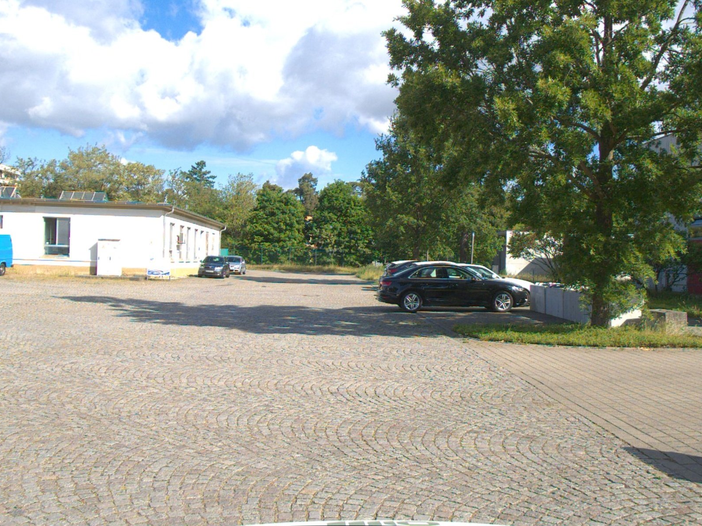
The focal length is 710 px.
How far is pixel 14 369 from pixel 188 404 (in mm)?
3314

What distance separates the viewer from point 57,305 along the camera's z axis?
22.2m

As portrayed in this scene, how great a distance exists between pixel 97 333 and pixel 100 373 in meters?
5.20

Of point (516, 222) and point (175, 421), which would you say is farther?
point (516, 222)

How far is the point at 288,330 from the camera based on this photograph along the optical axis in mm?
15474

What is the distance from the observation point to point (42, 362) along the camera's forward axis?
9735 millimetres

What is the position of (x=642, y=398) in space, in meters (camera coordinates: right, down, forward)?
(3.34, 1.48, 8.15)

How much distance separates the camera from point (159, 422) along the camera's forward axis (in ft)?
21.2

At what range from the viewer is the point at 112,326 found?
15764 mm

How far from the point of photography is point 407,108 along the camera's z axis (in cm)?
1381

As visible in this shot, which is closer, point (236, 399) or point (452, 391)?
point (236, 399)

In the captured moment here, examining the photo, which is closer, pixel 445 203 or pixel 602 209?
pixel 602 209

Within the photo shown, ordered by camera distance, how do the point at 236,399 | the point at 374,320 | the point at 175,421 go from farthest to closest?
1. the point at 374,320
2. the point at 236,399
3. the point at 175,421

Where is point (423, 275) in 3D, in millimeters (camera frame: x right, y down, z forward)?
(2253, 372, 21952)

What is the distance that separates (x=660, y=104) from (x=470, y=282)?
31.0 feet

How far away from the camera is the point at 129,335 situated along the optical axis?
13684 millimetres

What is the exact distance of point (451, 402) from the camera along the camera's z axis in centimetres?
783

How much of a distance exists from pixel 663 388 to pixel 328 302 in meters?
17.8

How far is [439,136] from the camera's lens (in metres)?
14.8

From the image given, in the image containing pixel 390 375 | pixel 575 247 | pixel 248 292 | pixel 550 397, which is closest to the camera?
pixel 550 397

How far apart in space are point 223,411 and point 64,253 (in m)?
41.9

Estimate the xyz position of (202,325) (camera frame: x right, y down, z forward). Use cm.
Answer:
(-344, 139, 1642)

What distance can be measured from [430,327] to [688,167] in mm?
6750
